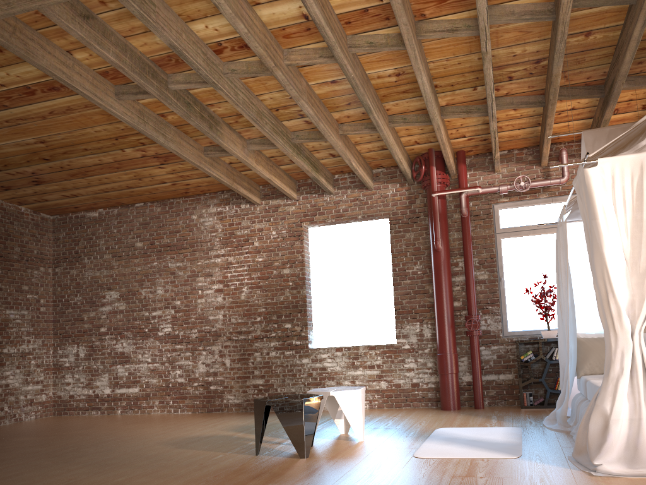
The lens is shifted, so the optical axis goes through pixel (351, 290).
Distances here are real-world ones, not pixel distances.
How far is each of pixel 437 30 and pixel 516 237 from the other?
3523 mm

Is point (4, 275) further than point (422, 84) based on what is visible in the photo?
Yes

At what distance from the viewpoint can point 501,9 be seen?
4.42 m

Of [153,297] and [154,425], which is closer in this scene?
[154,425]

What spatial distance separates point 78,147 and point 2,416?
14.3 feet

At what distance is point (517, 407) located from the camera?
703 centimetres

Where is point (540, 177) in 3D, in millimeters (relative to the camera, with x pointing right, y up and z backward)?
(2482, 1481, -7304)

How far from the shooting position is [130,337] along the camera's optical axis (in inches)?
350

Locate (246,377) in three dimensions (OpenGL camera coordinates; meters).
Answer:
(-1.54, -1.30, -8.27)

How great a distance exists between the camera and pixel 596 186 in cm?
378

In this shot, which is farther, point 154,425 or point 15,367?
point 15,367

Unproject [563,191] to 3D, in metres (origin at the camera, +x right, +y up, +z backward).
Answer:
(2.75, 1.29, -7.22)

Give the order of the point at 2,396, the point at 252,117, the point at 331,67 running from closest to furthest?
1. the point at 331,67
2. the point at 252,117
3. the point at 2,396

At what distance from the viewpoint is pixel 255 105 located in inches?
223

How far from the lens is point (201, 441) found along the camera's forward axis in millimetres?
5818

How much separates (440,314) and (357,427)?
245 centimetres

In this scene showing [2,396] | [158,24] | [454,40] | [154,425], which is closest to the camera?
[158,24]

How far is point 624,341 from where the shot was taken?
12.1 ft

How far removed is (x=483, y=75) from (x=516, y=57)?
38cm

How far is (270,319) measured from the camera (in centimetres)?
823

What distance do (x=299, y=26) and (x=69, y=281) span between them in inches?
264

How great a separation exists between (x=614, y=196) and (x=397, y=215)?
422 cm

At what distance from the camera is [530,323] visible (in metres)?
7.29
